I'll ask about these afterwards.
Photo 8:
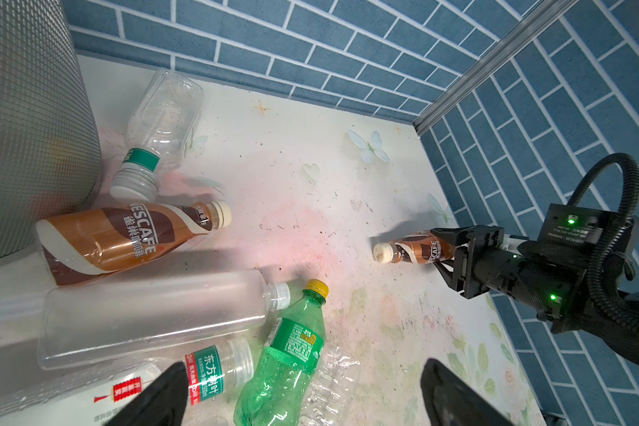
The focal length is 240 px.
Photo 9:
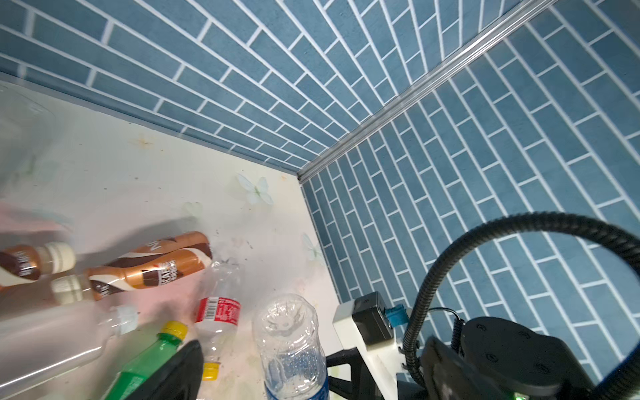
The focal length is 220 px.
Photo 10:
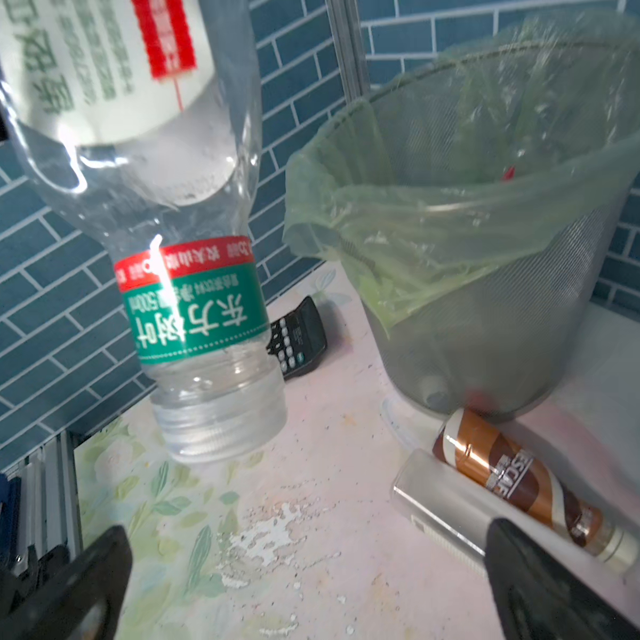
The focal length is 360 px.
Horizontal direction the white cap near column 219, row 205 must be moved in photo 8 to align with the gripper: right.
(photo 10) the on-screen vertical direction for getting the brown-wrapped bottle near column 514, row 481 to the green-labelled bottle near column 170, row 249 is up
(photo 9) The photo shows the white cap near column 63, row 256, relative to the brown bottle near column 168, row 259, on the left.
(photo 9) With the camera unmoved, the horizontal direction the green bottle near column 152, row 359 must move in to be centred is right.
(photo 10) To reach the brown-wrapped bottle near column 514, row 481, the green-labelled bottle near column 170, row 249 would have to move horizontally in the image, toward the right.
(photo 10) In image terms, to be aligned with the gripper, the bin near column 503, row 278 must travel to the left.
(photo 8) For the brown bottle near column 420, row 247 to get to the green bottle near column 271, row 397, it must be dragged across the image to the left.
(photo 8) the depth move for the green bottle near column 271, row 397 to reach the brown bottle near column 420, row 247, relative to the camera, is farther
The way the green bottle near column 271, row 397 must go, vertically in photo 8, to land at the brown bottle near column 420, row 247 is up.
